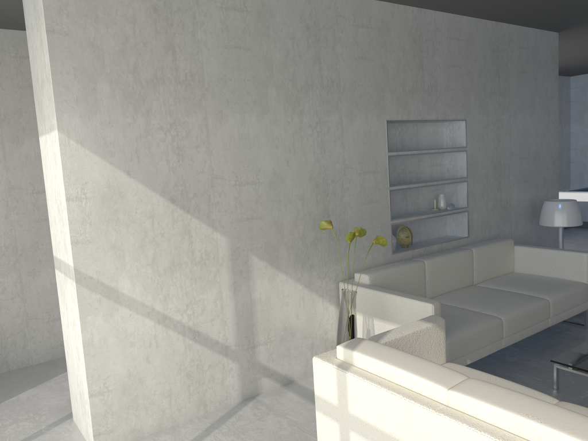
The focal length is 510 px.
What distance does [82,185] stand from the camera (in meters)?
2.49

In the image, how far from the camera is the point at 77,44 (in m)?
2.44

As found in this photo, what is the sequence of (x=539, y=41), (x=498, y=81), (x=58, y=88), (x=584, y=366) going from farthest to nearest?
1. (x=539, y=41)
2. (x=498, y=81)
3. (x=584, y=366)
4. (x=58, y=88)

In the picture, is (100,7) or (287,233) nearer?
(100,7)

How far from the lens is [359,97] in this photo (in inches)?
138

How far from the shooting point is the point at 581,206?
333 inches

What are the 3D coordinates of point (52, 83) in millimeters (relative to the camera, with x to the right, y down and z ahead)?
(-1134, -643, 2391)

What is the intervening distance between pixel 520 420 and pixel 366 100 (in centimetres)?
252

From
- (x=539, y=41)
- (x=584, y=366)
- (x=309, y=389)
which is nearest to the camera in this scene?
(x=584, y=366)

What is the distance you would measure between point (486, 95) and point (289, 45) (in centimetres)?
206

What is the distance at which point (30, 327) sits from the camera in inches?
153

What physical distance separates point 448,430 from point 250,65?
2227 mm

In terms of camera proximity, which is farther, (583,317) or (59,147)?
(583,317)

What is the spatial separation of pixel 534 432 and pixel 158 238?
1.98 meters

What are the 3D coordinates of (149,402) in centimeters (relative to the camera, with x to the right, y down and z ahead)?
(-78, 99, 276)

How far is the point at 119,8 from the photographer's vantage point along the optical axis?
2.55 metres

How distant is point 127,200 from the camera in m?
2.63

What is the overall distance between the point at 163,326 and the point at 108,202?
734 millimetres

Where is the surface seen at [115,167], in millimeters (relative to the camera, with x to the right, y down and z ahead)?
(-906, -266, 2581)

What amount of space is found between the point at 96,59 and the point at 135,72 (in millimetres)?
196

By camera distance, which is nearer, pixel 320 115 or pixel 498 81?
pixel 320 115

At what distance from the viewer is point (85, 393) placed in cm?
262

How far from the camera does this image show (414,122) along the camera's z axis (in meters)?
4.11
